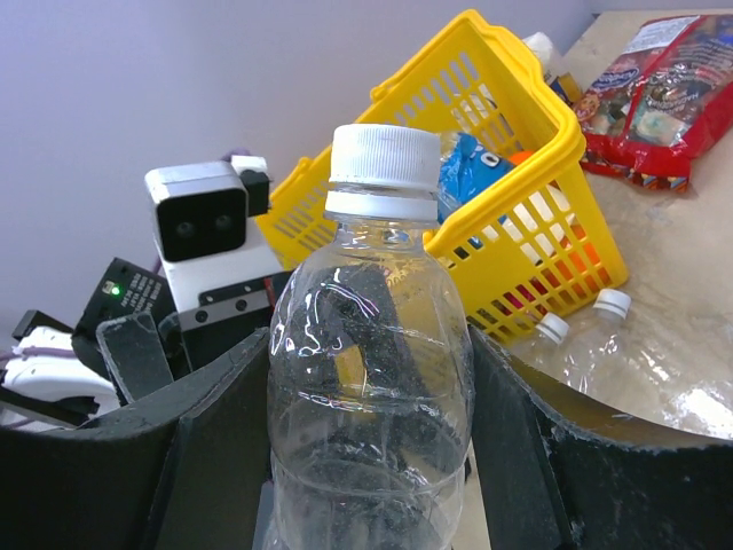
Kindly provide the distance between the yellow basket seen at (550, 229) and the bottle seen at (367, 344). Measure in metres. Leave out the unit.
0.34
Kindly provide the distance between pixel (211, 240) and pixel (670, 32). Measure in metres. Leave out the unit.
0.61
Kindly provide the distance between pixel (692, 306) and pixel (316, 127). Measure in metres. Leave out the unit.
0.55
Kindly provide the distance between pixel (400, 63) and pixel (487, 42). Measure in metres. Leave out the unit.
0.27
How far into the scene is pixel (487, 42), counting from the camera? Measure in metres. Leave out the unit.
0.46
Which one is deeper in the image, the yellow basket seen at (550, 229) or the bottle seen at (367, 344)?
yellow basket
